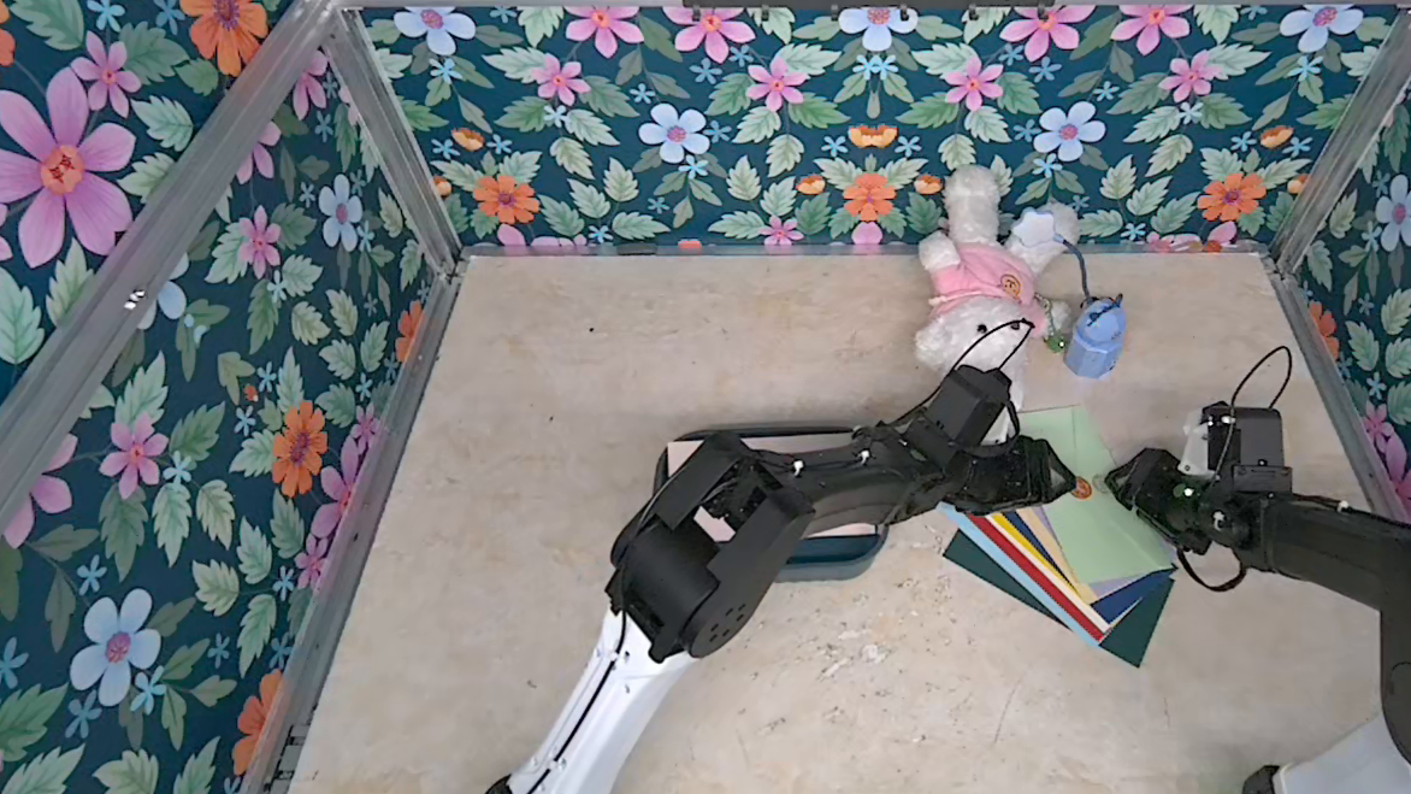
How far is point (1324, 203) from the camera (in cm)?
117.3
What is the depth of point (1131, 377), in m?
1.099
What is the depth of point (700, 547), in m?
0.596
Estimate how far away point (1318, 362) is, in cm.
115.5
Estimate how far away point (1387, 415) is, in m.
1.065
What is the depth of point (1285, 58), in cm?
103.8
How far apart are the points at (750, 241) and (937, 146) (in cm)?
29.5
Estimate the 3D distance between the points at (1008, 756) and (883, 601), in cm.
18.4
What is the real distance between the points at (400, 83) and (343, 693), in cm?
68.0
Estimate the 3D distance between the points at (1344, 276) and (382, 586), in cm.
121.1
